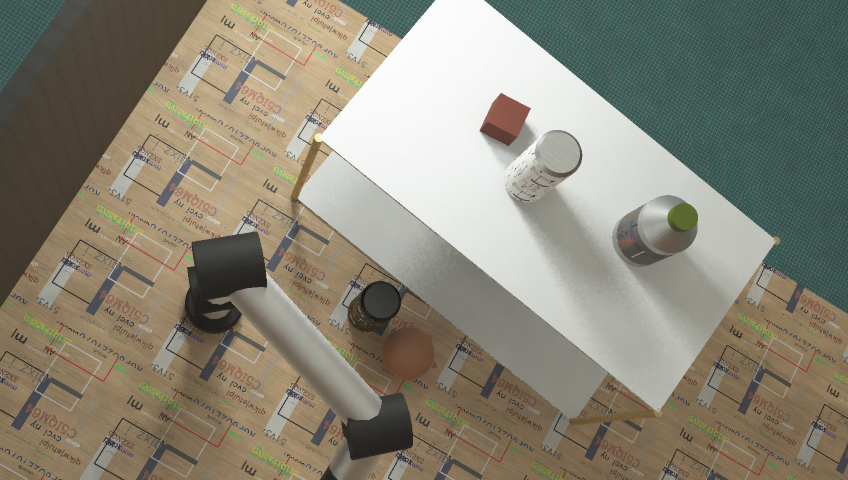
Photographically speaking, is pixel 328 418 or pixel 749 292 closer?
pixel 328 418

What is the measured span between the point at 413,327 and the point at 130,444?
0.405 meters

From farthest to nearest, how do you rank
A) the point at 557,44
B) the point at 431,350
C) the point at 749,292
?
the point at 557,44, the point at 749,292, the point at 431,350

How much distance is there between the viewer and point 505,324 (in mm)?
1676

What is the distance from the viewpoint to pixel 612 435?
1.682 meters

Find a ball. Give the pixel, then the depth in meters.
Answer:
(408, 353), 1.573 meters

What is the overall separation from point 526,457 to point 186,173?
0.618m

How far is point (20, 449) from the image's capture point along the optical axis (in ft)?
4.995

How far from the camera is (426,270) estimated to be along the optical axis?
5.470 feet

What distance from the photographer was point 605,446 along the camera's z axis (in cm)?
167.7

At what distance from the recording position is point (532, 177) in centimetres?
129.5

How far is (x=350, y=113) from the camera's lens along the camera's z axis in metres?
1.365

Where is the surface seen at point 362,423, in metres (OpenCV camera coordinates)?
(-0.063, 0.189, 1.214)

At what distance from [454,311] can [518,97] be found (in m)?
0.379

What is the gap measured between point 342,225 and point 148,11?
1.371ft

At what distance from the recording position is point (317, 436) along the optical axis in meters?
1.600

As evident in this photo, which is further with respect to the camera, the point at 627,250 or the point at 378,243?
the point at 378,243

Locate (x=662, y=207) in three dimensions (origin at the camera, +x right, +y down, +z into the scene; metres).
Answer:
(0.263, -0.036, 1.300)
